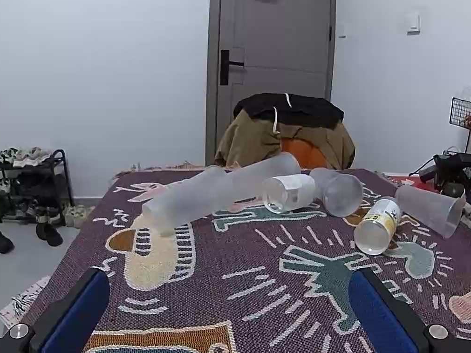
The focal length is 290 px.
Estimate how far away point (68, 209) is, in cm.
180.3
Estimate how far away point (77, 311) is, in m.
0.080
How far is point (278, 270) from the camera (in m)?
0.384
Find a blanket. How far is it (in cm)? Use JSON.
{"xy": [228, 349], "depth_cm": 25.8}
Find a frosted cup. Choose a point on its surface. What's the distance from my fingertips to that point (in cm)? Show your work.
Where the fingertips would meet: pixel (226, 261), depth ≈ 13.1 cm
Frosted cup: pixel (340, 191), depth ≈ 51.4 cm
Forward = object depth - fingertip depth = 51.4 - 13.1 = 38.3 cm
Right of the fingertips ≈ 21.4 cm
Down from the fingertips ≈ -2.5 cm
Distance = √(forward² + right² + down²) = √(38.3² + 21.4² + (-2.5)²) = 43.9 cm
